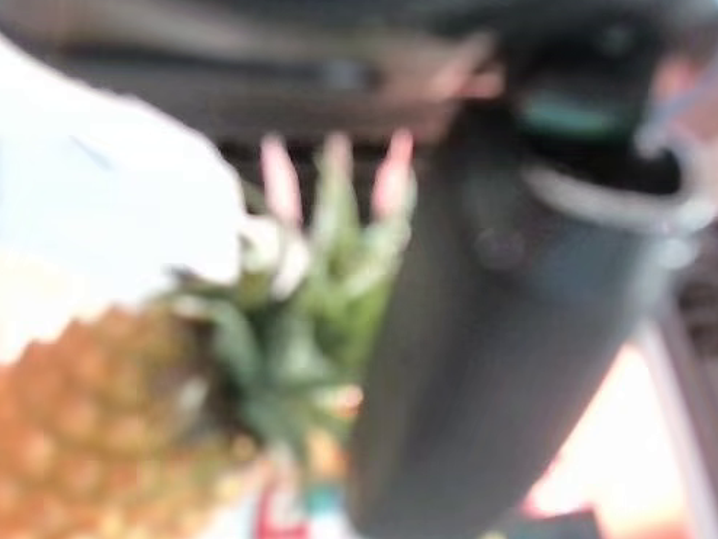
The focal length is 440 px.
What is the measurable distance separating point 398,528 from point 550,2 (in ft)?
0.280

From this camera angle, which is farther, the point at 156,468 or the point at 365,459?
the point at 156,468

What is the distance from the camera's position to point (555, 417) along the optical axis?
64mm

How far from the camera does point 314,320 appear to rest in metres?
0.095

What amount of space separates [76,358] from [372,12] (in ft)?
0.445

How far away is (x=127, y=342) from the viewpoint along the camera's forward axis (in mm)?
129

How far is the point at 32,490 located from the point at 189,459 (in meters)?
0.047

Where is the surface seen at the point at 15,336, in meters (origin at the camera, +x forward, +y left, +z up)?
(0.220, 0.176, -0.034)

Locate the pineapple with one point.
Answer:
[61,455]

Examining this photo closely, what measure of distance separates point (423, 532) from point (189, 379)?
0.077 m

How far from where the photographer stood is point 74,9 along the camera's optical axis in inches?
1.62

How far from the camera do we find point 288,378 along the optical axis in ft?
0.347

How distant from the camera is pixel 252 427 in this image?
0.368ft

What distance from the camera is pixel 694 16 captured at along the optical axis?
46mm

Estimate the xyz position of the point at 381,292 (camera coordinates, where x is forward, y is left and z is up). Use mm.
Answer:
(84, -4, -4)

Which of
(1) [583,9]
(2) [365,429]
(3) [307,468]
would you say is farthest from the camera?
(3) [307,468]

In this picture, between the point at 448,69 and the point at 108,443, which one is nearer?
the point at 448,69

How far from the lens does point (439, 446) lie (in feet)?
0.225
